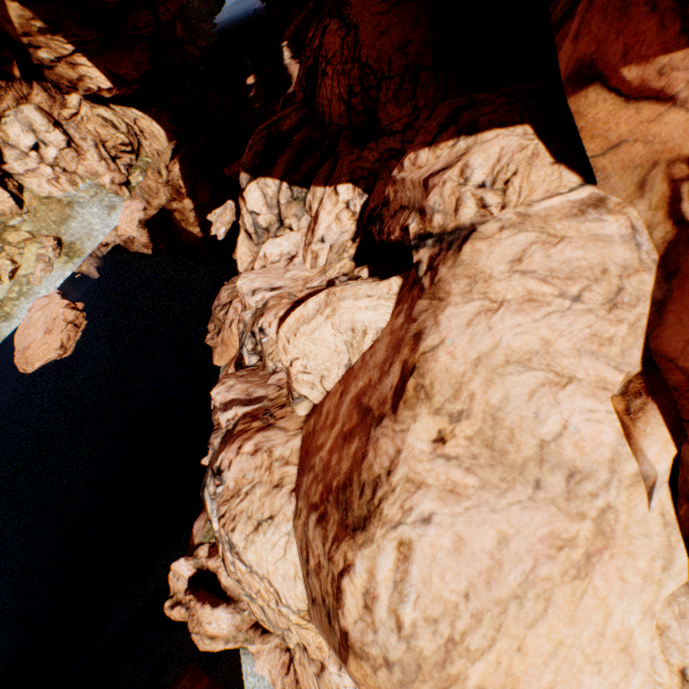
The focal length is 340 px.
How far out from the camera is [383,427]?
4.58 m

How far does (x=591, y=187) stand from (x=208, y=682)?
15.3m

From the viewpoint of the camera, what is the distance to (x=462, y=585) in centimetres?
353

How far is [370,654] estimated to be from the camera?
11.7 ft

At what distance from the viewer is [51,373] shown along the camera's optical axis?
17938mm

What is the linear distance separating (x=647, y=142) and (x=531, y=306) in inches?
105

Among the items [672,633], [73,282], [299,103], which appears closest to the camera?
[672,633]

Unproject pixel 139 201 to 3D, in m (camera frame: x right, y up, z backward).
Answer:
(-14.85, 10.33, -24.94)

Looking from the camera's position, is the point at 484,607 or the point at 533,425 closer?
the point at 484,607

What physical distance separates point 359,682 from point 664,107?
7802 mm

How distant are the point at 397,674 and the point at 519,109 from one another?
346 inches

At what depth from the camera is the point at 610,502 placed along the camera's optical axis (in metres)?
3.62

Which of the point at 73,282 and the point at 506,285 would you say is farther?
the point at 73,282

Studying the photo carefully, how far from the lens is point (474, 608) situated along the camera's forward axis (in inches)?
136

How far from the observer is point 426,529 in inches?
147

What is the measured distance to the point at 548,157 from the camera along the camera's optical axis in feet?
18.9

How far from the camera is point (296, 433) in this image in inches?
275

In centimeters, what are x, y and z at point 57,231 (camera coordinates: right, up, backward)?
(-1909, 749, -2292)

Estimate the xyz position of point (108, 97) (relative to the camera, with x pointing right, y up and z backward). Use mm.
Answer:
(-17009, 17784, -24797)

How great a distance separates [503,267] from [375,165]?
7.61 metres

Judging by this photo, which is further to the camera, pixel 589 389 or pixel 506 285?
pixel 506 285

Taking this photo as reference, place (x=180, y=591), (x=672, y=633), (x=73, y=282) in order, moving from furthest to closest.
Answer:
(x=73, y=282) → (x=180, y=591) → (x=672, y=633)

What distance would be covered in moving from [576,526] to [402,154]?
990cm
